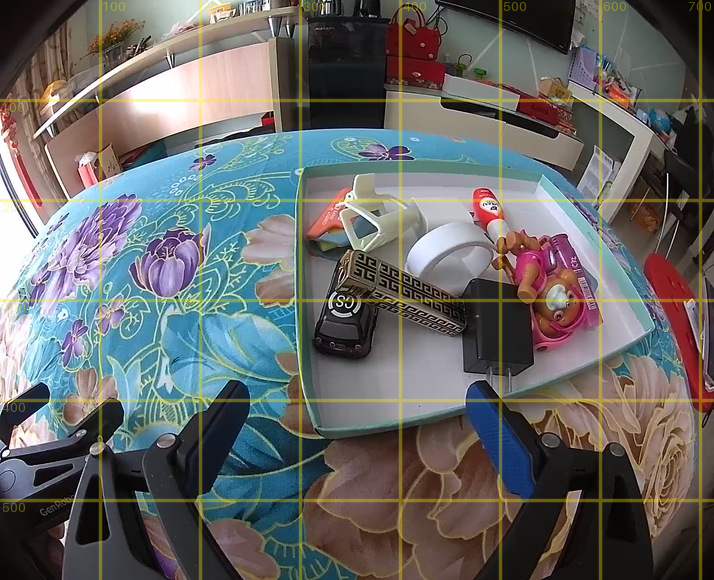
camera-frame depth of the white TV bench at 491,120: 1.014 m
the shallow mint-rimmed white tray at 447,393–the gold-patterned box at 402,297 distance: 0.061 m
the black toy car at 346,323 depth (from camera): 0.140 m
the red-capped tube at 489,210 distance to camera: 0.215 m
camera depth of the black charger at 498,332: 0.136 m
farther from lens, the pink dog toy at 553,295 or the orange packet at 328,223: the orange packet
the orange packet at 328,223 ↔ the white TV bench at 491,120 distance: 1.389 m
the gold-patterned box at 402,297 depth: 0.139 m
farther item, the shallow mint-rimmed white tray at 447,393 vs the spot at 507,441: the shallow mint-rimmed white tray at 447,393
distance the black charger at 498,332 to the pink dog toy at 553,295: 0.049 m
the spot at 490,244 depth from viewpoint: 0.155 m
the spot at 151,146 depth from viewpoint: 1.062 m
